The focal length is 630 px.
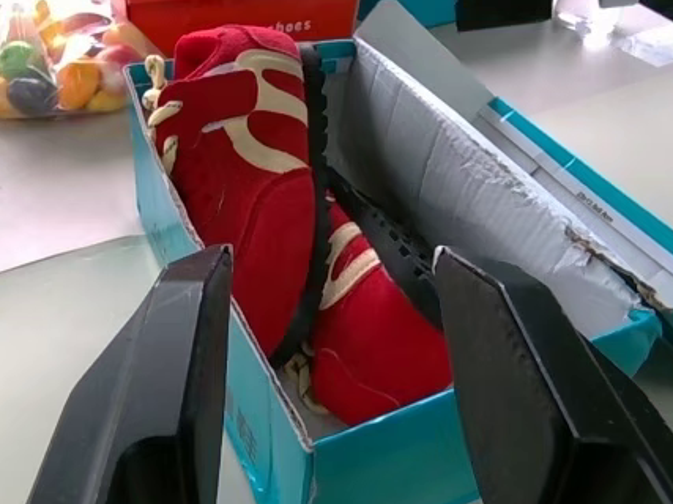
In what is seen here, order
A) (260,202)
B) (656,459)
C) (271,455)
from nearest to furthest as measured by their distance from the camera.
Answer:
(656,459), (271,455), (260,202)

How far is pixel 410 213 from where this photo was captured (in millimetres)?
296

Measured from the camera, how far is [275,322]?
22.0 cm

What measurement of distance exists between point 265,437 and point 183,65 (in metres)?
0.151

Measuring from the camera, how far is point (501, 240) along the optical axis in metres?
0.249

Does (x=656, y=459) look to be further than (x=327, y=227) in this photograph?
No

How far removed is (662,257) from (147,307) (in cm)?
29.5

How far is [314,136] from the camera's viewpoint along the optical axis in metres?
0.243

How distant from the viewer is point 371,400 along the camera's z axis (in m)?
0.217

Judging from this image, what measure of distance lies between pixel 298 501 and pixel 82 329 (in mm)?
152

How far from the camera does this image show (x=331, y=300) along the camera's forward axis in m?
0.230

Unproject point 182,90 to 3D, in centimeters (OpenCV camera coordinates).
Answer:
(-5.8, -6.1, 22.9)

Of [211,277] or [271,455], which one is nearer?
[211,277]

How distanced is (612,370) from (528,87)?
1.457 ft

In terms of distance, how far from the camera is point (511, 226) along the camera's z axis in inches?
9.58

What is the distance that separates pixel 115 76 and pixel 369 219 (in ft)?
0.694

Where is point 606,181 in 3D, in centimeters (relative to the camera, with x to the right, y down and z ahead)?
(14.1, -3.7, 33.7)

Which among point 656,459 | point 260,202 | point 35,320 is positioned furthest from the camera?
point 35,320

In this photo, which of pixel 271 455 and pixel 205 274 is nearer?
pixel 205 274

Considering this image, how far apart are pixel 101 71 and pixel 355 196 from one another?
0.203 meters

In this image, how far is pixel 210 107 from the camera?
9.12 inches

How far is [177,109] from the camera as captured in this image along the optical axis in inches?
8.98

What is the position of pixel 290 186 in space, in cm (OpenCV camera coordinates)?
(-1.7, -2.4, 22.6)
